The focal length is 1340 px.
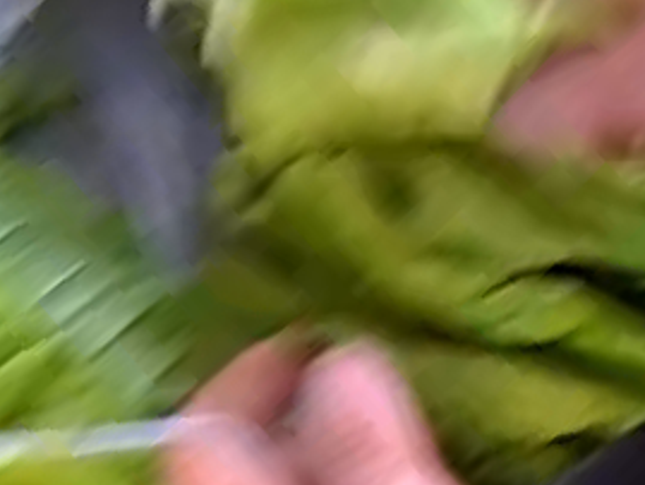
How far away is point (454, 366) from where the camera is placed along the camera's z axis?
64.6 centimetres

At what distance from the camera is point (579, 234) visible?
60.9 centimetres

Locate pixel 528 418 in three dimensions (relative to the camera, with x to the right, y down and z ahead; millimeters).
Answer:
(98, 83, 628)

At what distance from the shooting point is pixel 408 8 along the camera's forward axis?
0.974 ft

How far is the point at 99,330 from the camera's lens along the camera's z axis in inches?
30.99

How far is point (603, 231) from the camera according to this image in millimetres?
603

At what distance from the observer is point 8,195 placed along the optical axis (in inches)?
31.83

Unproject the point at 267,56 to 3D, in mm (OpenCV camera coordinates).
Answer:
(-12, -41, 296)

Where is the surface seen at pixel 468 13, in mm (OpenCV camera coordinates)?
(33, -51, 299)

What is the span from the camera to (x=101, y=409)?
2.521 feet

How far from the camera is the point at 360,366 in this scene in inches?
11.93

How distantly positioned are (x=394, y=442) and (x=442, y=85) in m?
0.081

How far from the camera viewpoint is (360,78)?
299 millimetres
